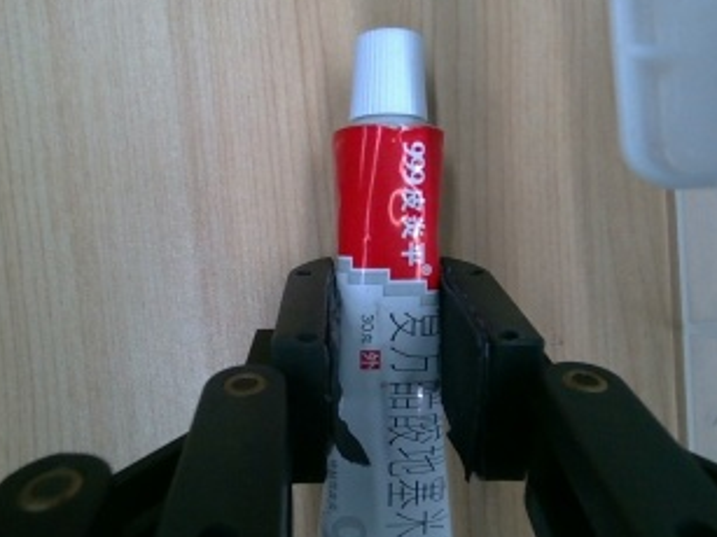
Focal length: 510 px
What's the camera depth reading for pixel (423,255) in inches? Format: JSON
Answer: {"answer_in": 3}
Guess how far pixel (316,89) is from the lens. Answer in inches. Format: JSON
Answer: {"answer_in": 4}
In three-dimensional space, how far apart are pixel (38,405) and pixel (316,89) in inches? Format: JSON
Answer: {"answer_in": 4}
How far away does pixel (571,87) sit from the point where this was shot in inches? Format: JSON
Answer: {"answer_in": 4}
